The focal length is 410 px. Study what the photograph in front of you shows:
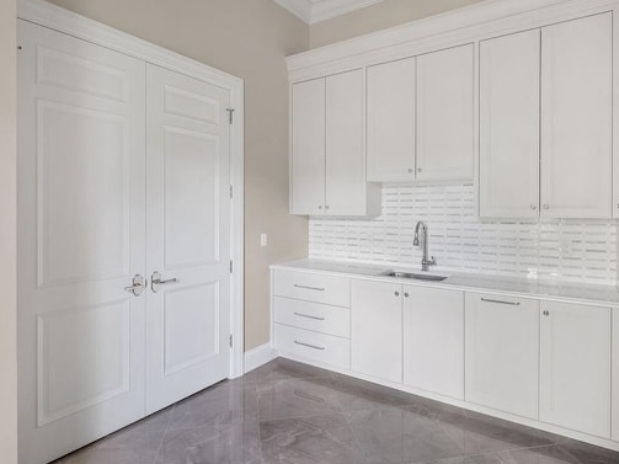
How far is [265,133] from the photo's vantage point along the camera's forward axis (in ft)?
11.3

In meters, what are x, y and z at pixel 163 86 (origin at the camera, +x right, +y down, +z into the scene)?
(-0.94, -0.93, 2.62)

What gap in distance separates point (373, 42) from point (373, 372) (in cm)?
250

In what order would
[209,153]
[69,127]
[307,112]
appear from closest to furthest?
[69,127] < [209,153] < [307,112]

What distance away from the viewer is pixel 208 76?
2.90 metres

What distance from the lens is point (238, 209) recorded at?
3.17m

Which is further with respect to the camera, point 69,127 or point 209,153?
point 209,153

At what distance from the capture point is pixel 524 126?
2599 mm

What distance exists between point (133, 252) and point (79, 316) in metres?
0.45

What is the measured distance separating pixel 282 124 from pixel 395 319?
1.92m

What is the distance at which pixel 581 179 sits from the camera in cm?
244

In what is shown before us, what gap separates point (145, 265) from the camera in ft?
8.42

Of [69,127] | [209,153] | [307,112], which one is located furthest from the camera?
[307,112]

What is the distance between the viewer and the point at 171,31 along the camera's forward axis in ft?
8.79

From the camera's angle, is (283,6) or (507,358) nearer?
(507,358)

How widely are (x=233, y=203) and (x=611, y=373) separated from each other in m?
2.58

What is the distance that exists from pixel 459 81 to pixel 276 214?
1.78 meters

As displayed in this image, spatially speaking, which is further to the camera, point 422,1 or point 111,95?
point 422,1

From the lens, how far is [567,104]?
2.45 meters

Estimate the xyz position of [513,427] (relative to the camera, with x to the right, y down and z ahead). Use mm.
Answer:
(1237, 1184, 2516)

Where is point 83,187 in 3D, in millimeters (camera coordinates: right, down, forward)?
(-1224, -240, 2228)

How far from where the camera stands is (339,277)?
3.19 metres

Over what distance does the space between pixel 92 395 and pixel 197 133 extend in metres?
1.73
